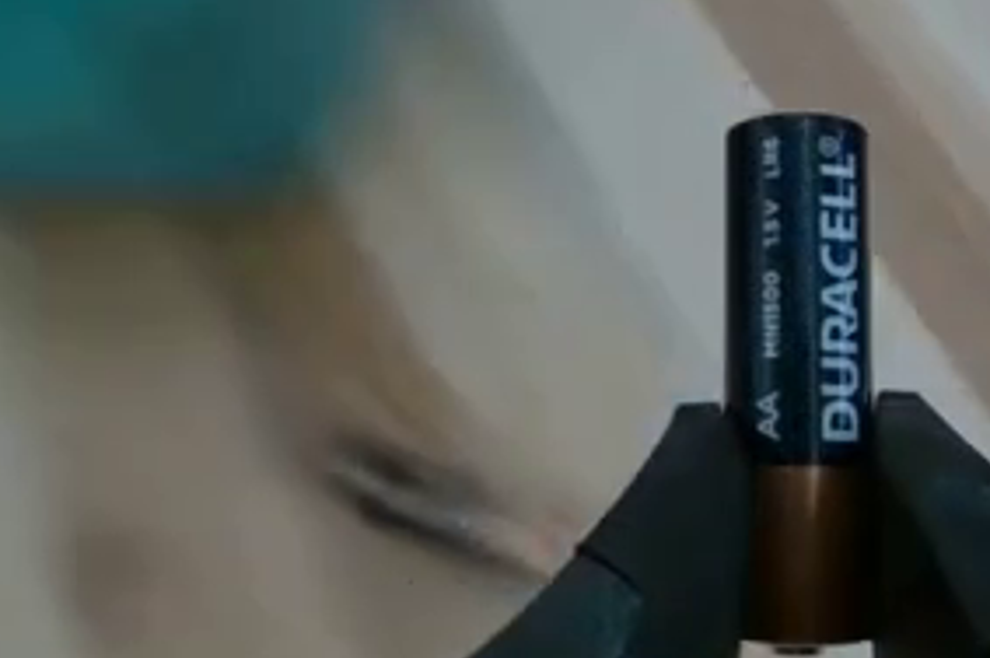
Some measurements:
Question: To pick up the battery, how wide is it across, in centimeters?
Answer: 1.2

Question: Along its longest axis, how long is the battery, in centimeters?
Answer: 4.7

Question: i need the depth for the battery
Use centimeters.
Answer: 9.9

